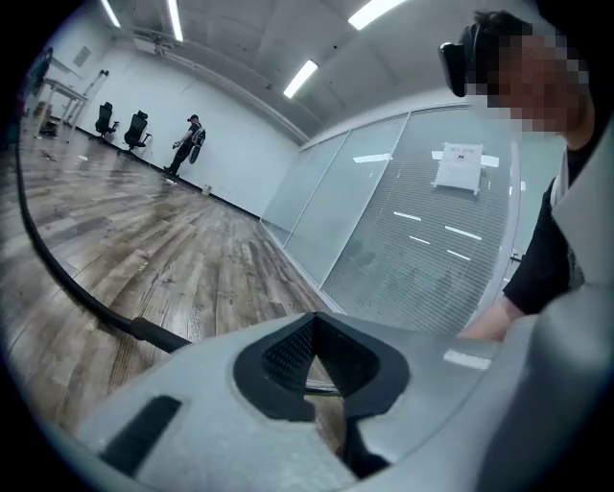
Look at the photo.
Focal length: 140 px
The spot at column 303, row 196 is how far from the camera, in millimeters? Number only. 2451
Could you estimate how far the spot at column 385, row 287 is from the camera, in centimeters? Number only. 95.5
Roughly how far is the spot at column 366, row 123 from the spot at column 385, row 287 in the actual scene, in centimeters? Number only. 243.4
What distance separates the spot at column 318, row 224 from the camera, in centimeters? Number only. 182.4
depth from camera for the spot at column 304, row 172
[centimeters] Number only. 286.1
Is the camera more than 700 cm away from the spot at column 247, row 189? no
